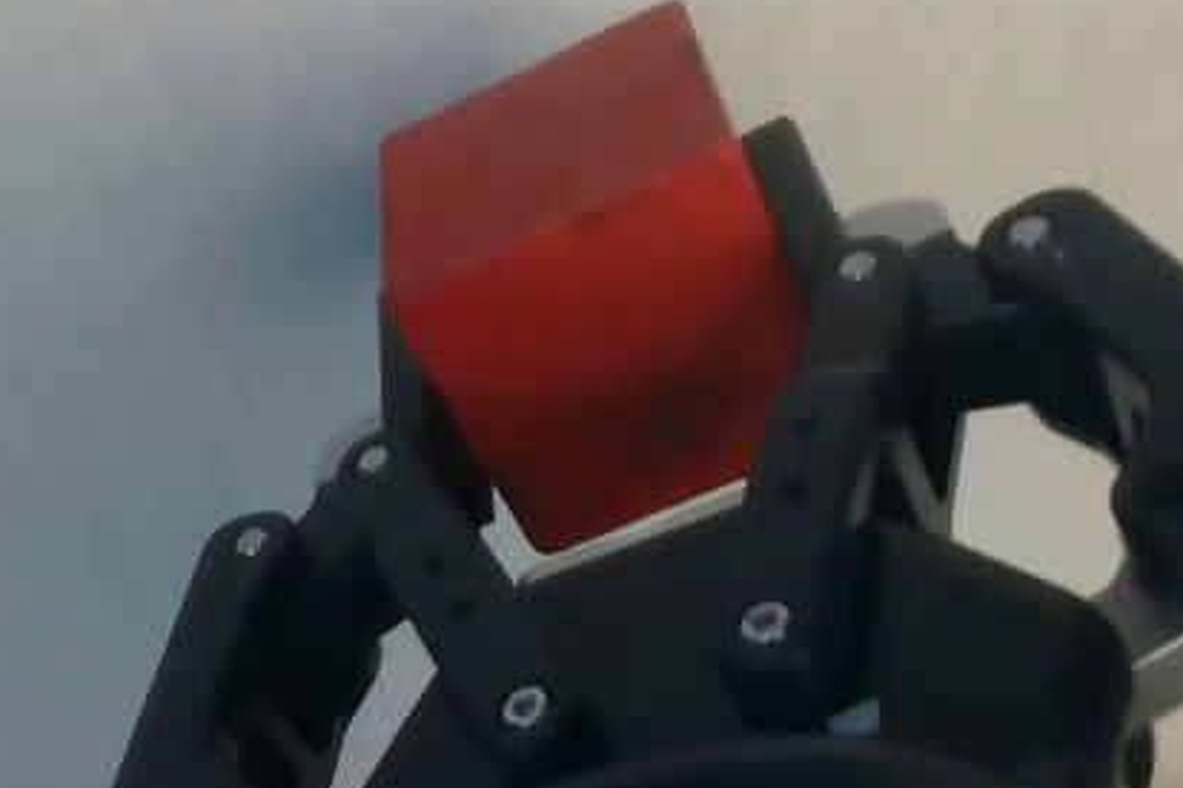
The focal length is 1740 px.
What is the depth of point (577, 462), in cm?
20.8
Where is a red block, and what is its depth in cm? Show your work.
Location: (591, 293)
Endpoints: (418, 360), (767, 213)
Span in pixels = sqrt((767 - 418)**2 + (360 - 213)**2) = 379 px
Physical span ~ 4.2 cm
Depth = focal length * physical span / span in pixels = 1740 * 4.2 / 379 = 19.3 cm
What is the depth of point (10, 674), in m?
0.39
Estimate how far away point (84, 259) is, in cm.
33.2
